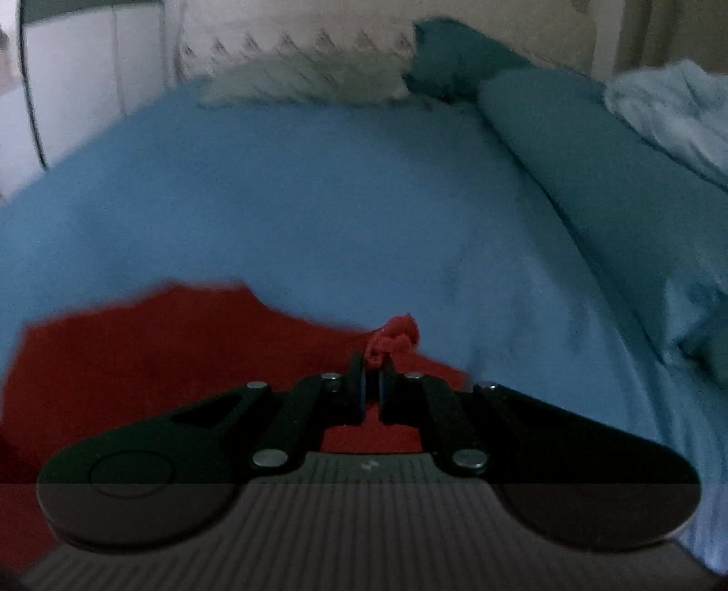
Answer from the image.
Input: Using depth, how far is the spot at (471, 16) from the spot at (629, 220), in mm?
Output: ~1090 millimetres
Input: What's the length of the vector from the spot at (137, 395) to the red cloth @ (137, 354), in mm?
Output: ~42 millimetres
